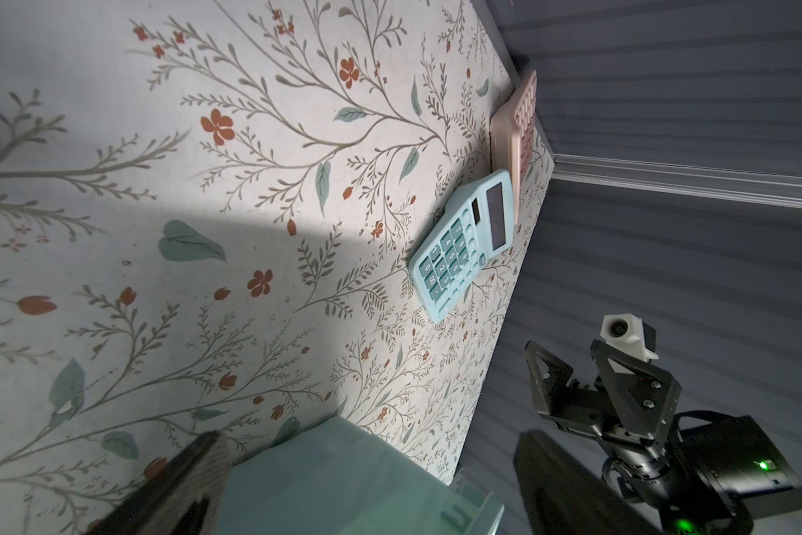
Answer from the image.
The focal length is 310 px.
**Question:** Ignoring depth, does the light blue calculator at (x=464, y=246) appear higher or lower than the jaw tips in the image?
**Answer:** higher

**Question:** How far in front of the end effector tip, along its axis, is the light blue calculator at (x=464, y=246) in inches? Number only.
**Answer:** 9.8

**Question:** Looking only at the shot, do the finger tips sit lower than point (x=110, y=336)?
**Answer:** yes

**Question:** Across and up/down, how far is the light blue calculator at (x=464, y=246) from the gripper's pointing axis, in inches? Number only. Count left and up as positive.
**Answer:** [-4.2, -1.6]

